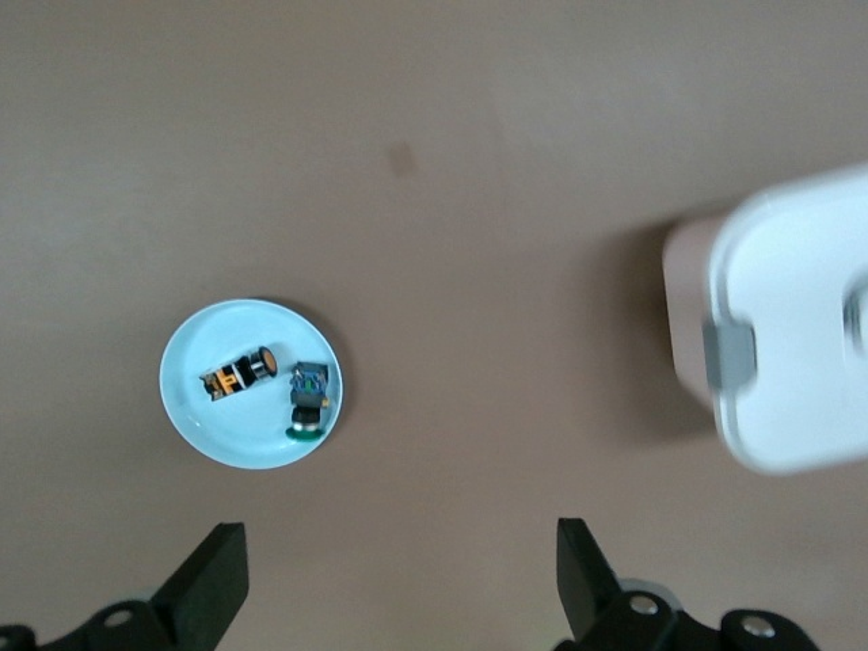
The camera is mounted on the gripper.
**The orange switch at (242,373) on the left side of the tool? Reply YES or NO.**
YES.

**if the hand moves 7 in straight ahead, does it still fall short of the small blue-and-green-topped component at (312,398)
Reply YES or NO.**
YES.

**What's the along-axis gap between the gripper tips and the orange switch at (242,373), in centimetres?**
About 36.0 cm along the axis.

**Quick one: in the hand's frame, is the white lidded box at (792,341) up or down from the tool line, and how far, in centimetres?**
For the arm to point straight at the white lidded box at (792,341), its up/down shift in the gripper's frame is 3.2 cm up.

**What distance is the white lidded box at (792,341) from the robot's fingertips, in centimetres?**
Estimated at 39.4 cm.

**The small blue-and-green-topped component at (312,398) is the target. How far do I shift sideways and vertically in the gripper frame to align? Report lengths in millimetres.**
It's 119 mm left and 39 mm down in the gripper's frame.

